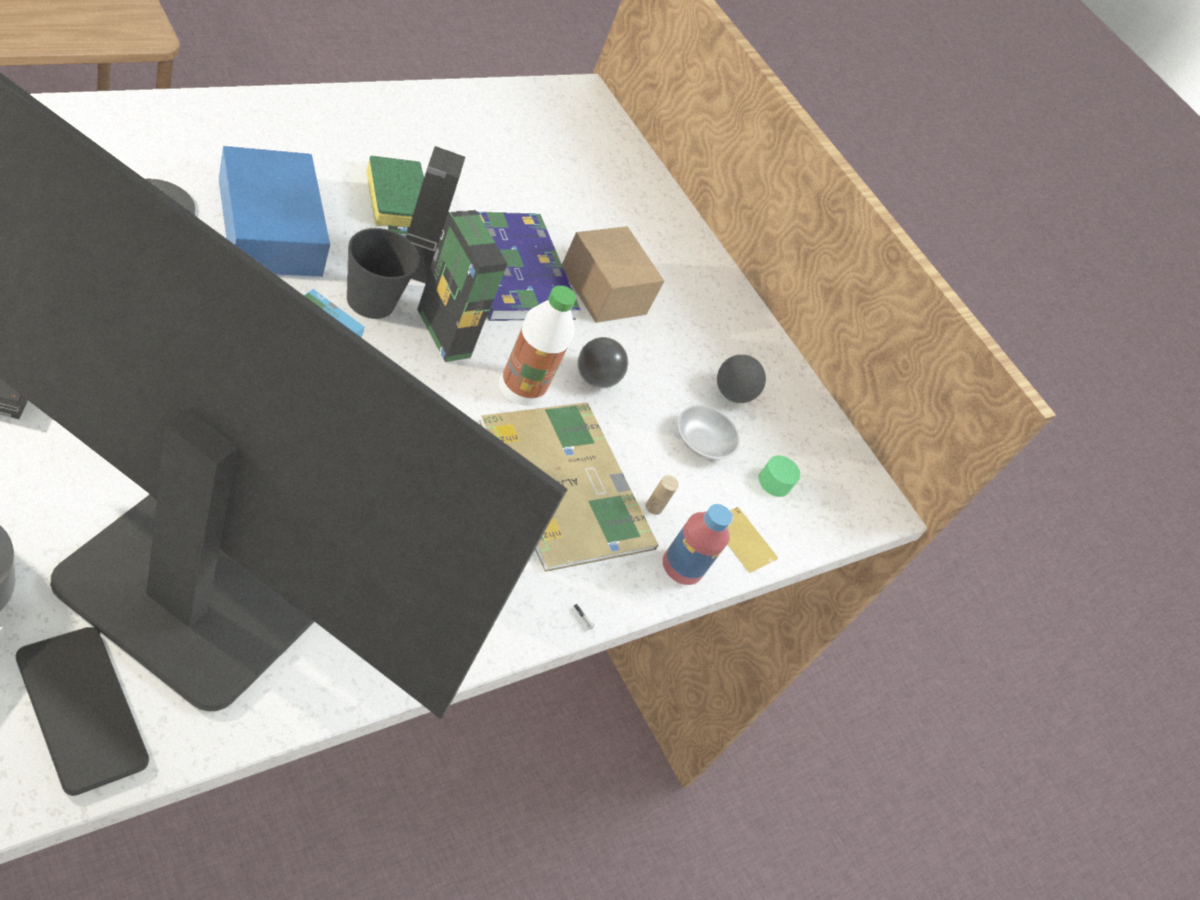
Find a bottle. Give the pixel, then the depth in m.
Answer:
(539, 349), 1.430 m

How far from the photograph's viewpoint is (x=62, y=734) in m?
1.065

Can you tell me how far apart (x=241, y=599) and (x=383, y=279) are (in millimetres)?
439

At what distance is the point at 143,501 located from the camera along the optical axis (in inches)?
48.50

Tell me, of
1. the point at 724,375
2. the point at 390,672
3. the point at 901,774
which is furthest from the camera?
the point at 901,774

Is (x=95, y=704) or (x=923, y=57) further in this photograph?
(x=923, y=57)

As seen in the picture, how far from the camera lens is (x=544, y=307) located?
4.637 ft

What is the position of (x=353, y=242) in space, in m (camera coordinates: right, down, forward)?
(-0.302, -0.255, 1.467)

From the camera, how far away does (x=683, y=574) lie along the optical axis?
1404 millimetres

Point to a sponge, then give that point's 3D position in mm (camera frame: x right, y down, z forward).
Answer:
[393,189], at (-281, -355, 1628)

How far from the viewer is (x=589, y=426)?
1.507m

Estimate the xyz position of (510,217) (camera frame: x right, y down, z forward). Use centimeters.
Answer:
(-12.6, -32.9, 168.9)

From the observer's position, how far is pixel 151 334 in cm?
95.9

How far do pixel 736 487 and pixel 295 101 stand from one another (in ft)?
2.758

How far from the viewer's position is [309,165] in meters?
1.556

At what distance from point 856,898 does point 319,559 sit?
1.597 meters

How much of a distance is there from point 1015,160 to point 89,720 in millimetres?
3896

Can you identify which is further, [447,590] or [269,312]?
[447,590]

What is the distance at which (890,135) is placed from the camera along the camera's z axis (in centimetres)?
402.7
